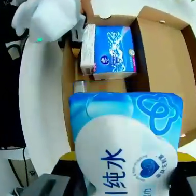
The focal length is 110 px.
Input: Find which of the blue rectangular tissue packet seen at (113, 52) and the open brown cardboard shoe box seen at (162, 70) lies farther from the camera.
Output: The blue rectangular tissue packet.
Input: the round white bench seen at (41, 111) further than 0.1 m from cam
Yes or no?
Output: Yes.
